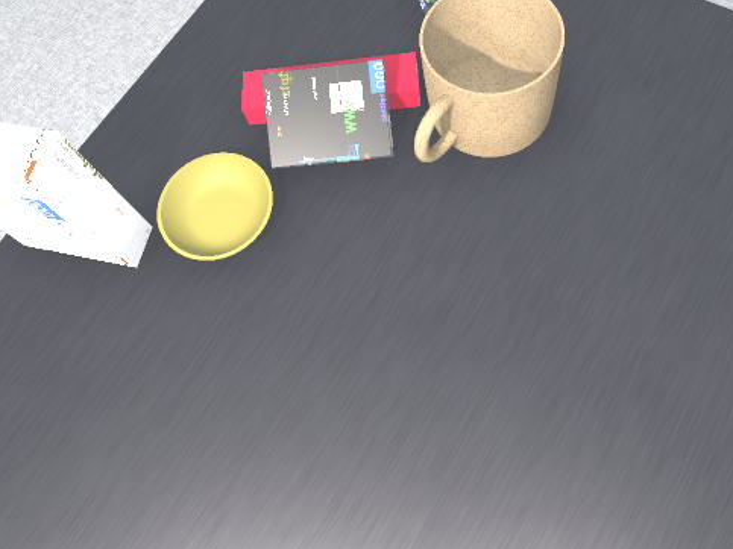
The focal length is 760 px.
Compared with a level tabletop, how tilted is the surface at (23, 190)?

90°

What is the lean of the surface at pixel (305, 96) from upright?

62°

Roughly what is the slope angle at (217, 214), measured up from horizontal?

0°

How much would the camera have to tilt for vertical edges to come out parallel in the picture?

68°

